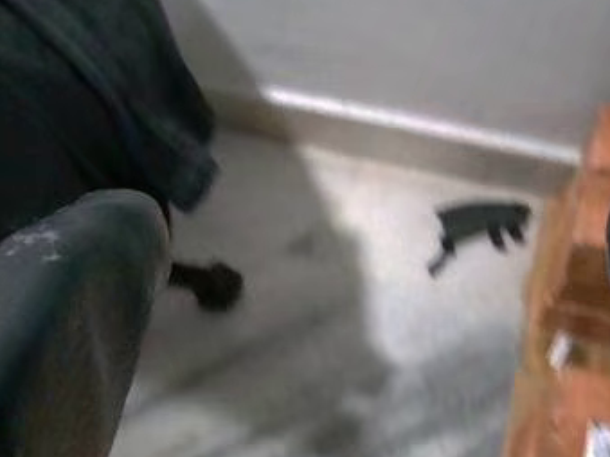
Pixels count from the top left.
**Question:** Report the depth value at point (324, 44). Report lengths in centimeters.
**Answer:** Point (324, 44) sits about 84.9 cm away.

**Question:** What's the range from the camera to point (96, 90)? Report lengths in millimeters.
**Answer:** Somewhere near 460 mm.

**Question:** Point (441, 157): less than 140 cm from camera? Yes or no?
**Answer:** Yes

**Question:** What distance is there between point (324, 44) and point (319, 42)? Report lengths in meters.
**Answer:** That's roughly 0.007 m.

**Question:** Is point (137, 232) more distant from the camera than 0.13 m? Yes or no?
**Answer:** No

